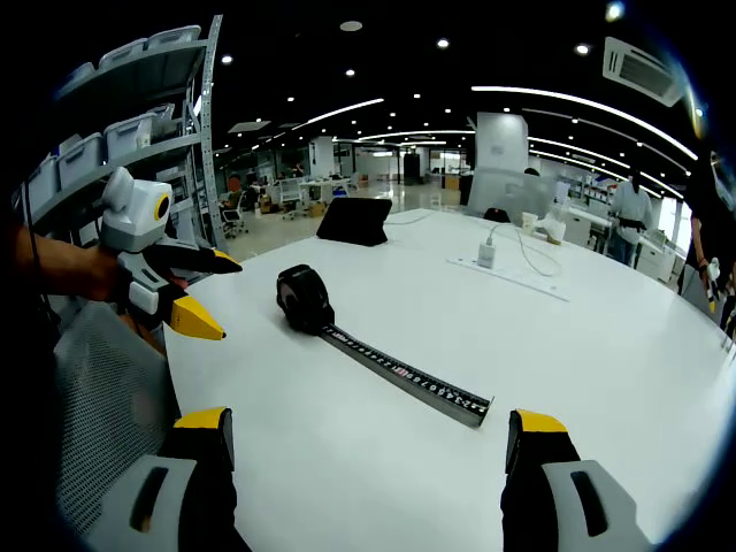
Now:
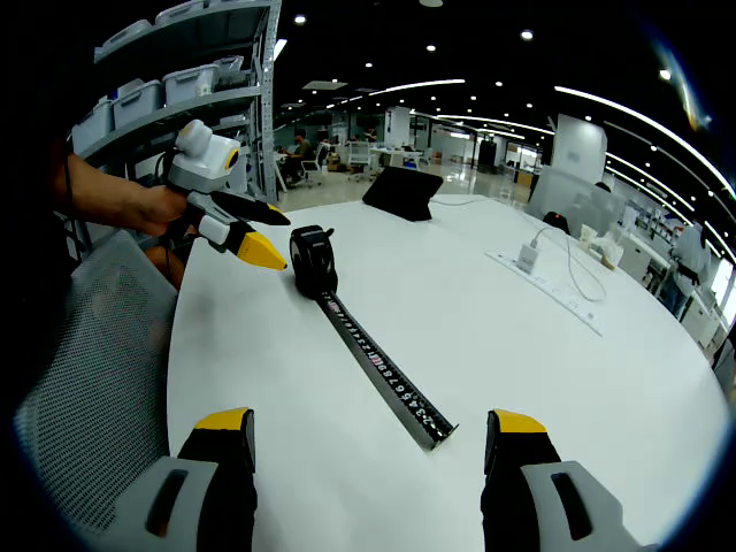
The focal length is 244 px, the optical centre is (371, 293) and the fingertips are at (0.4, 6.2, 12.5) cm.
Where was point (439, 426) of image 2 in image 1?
[479, 404]
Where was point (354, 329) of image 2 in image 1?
[368, 352]
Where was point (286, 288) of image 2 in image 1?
[283, 331]
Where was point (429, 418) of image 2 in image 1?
[467, 401]
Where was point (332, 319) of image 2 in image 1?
[342, 348]
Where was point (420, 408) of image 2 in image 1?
[456, 397]
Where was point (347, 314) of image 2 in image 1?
[355, 341]
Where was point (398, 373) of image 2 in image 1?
[425, 376]
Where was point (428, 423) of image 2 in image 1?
[468, 406]
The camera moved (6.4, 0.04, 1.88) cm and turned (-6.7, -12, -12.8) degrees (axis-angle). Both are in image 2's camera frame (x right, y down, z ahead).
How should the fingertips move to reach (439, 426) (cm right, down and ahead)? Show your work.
In image 1: (479, 404)
Lens distortion: large, but it has little effect on this depth
Corrected for the turn = (479, 404) rotated by (6.7, 12, 12.8) degrees = (511, 409)
Parallax in x = 511 - 439 = 72 px
Pixels from centre = 511 - 371 = 140 px
Depth = (focal length * move right - pixels from centre * move ahead) / parallax = (244 * 6.4 - 140 * 1.88) / 72 = (1561.6 - 263.2) / 72 = 1298.4 / 72 = 18.0 cm
Right of the camera ≈ 5.9 cm
Down from the camera ≈ 11.3 cm
Offset = (right, down, depth) - fingertips = (5.9, 11.3, 18.0) - (0.4, 6.2, 12.5) = (5.5, 5.1, 5.5) cm
Would the fingertips close on that exact spot? no
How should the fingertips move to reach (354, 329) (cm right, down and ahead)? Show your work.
In image 1: (368, 352)
Lens distortion: small
Corrected for the turn = (368, 352) rotated by (6.7, 12, 12.8) degrees = (409, 327)
Parallax in x = 409 - 354 = 55 px
Pixels from centre = 409 - 371 = 38 px
Depth = (focal length * move right - pixels from centre * move ahead) / parallax = (244 * 6.4 - 38 * 1.88) / 55 = (1561.6 - 71.44) / 55 = 1490.16 / 55 = 27.1 cm
Right of the camera = (x - centre x) * depth / focal length = (354 - 371) * 27.1 / 244 = -1.9 cm
Down from the camera = (y - centre y) * depth / focal length = (329 - 293) * 27.1 / 244 = 4.0 cm
Offset = (right, down, depth) - fingertips = (-1.9, 4.0, 27.1) - (0.4, 6.2, 12.5) = (-2.3, -2.2, 14.6) cm
Would the fingertips close on that exact spot? no
